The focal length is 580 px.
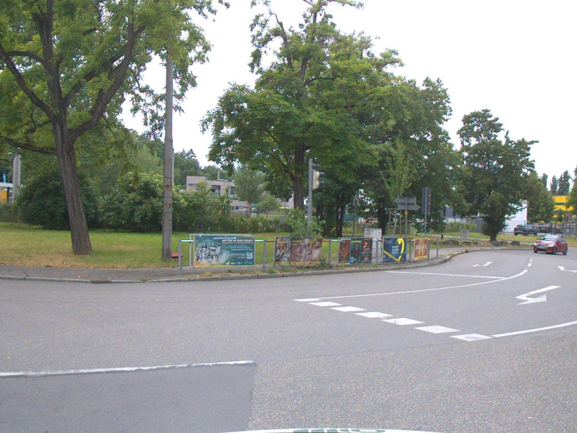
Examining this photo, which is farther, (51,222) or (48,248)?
(51,222)

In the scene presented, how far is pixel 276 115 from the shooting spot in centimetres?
2217

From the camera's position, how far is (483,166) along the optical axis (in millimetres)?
56280

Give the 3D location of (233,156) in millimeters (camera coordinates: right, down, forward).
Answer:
(-2320, -2448, 24920)

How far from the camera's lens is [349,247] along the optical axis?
19.9m

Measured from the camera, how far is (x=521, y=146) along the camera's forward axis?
5130 cm

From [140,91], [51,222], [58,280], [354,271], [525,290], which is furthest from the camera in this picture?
[51,222]

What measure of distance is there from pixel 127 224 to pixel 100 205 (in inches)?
88.0

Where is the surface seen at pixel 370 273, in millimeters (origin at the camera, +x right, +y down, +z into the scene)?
(2650, 1761, 18768)

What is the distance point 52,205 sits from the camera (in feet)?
125

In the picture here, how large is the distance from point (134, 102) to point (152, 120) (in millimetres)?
912

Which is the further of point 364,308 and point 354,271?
point 354,271

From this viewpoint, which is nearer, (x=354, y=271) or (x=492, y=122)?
(x=354, y=271)

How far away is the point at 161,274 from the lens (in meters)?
16.8

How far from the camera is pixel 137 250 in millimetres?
22696

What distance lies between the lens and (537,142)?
5215cm

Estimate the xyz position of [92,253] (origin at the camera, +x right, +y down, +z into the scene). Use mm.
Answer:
(-6651, 1206, 20063)

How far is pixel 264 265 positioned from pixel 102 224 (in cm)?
2888

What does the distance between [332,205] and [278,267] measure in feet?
81.0

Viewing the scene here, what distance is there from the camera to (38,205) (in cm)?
3823

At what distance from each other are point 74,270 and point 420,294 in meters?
10.2

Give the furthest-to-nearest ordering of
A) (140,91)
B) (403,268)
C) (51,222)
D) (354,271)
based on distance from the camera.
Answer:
1. (51,222)
2. (140,91)
3. (403,268)
4. (354,271)

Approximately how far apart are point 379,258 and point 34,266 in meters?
11.4
